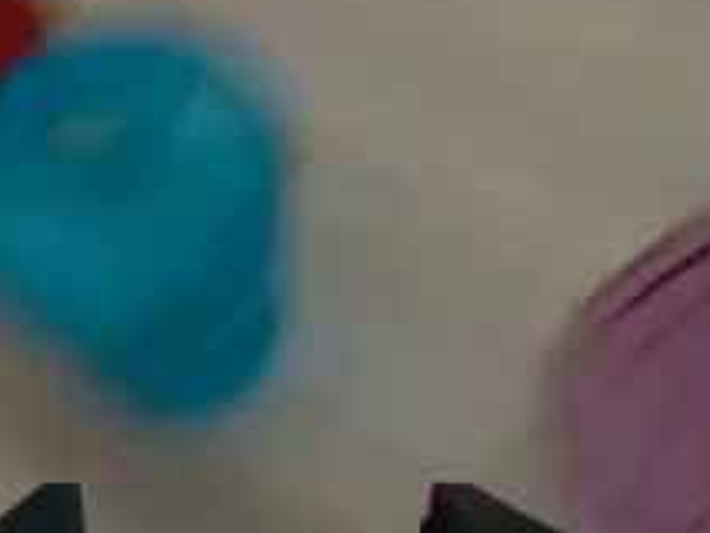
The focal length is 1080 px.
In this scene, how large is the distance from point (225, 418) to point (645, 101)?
0.136 m

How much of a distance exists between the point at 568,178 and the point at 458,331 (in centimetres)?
5.0

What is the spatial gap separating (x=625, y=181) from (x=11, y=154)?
6.25 inches

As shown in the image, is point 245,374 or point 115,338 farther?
point 245,374

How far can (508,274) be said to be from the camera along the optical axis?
27.8cm

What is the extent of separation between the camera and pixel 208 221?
7.54 inches

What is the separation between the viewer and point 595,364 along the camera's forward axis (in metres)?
0.266

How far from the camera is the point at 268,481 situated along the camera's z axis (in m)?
0.257

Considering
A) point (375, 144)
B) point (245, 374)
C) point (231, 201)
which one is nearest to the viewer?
point (231, 201)

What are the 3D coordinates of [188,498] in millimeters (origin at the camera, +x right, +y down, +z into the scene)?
(-40, 56, 255)

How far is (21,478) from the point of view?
0.845ft

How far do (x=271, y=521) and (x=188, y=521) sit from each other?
2.0 centimetres

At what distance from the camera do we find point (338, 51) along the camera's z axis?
31.0 centimetres

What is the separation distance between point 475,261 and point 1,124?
0.127 metres

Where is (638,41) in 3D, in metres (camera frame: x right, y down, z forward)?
(0.072, -0.058, 0.307)

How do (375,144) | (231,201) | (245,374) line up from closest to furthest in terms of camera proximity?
(231,201), (245,374), (375,144)

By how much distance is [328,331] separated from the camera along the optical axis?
0.896 feet

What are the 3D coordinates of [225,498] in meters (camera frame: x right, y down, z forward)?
(-0.031, 0.055, 0.255)

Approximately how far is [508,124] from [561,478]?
95mm

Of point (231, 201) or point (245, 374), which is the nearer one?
point (231, 201)

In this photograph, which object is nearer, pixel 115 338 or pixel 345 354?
pixel 115 338

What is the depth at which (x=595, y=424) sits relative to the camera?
25.7cm

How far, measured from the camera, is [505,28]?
311mm
